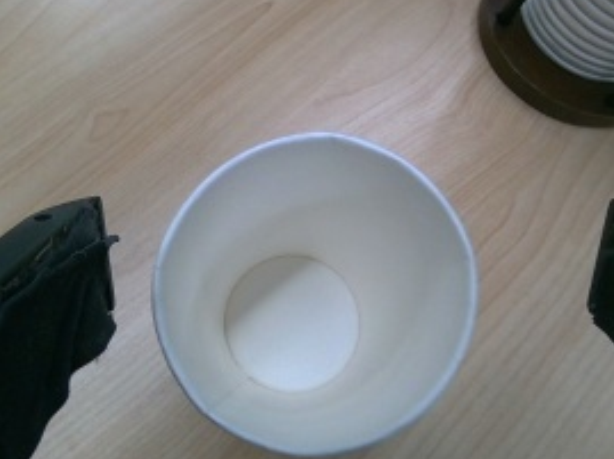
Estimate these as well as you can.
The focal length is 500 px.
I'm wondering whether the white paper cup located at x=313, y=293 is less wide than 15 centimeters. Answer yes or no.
yes

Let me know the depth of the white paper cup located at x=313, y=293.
8.0 inches

